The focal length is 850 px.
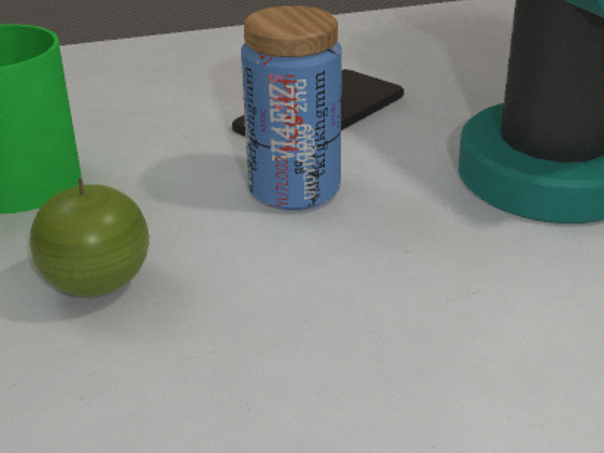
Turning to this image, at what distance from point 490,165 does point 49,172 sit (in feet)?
1.023

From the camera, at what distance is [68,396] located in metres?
0.457

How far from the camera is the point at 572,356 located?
1.556 ft

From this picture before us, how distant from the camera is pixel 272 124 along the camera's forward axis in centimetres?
56.9

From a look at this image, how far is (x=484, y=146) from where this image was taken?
61.3 centimetres

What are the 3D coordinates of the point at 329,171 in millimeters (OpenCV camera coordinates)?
(20, -39, 599)

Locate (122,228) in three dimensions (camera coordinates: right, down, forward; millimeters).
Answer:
(-104, 1, 500)

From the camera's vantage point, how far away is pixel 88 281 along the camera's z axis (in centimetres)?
49.9

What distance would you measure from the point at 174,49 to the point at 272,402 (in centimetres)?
52.3

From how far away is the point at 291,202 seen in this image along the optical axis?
1.966 ft

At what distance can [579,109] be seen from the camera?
570mm

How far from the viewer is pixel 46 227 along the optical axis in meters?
0.496

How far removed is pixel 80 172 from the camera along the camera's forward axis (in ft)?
2.136

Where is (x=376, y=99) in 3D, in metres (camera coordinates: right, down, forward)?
(0.066, -0.113, 0.749)
